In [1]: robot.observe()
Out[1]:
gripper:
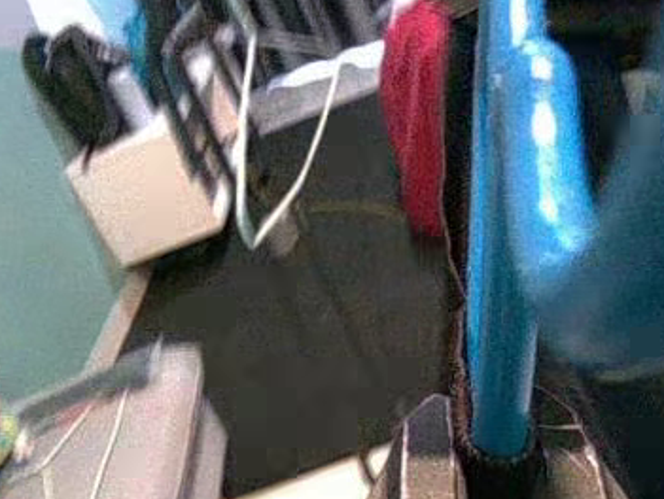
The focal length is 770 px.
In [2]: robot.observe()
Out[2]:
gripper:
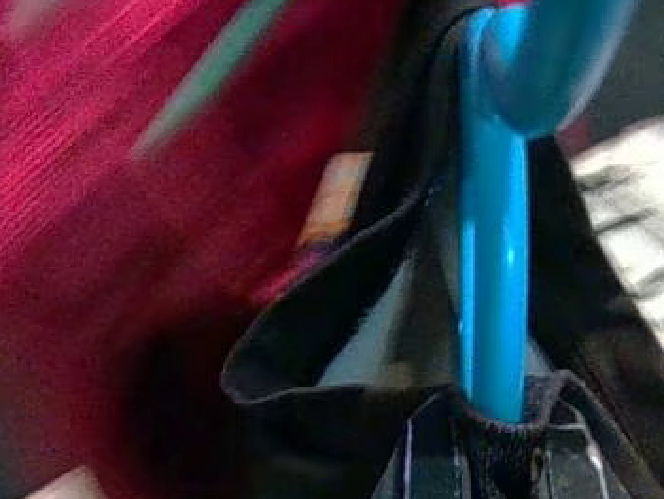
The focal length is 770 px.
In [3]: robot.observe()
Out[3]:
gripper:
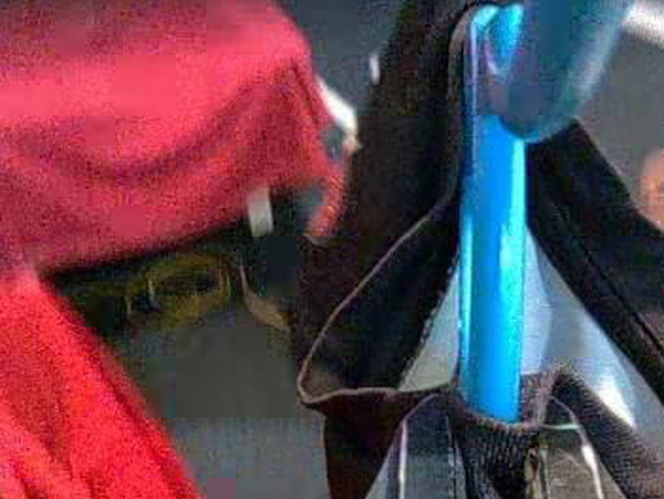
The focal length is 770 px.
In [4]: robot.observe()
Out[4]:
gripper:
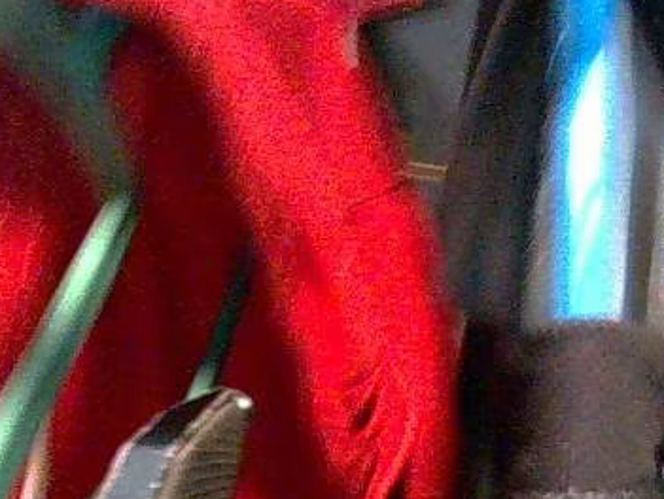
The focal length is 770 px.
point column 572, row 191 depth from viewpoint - 11 cm
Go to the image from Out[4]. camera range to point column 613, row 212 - 11 cm
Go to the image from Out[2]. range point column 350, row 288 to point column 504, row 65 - 6 cm
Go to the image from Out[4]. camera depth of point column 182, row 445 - 9 cm
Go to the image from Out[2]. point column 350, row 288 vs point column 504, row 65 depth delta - 6 cm
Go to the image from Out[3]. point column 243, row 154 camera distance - 110 cm
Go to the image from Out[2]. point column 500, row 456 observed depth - 8 cm
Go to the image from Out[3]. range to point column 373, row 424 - 12 cm
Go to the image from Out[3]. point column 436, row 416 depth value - 9 cm
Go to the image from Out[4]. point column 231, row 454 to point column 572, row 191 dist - 6 cm
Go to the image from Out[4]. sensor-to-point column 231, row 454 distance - 10 cm
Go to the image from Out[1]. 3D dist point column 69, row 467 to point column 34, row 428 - 16 cm
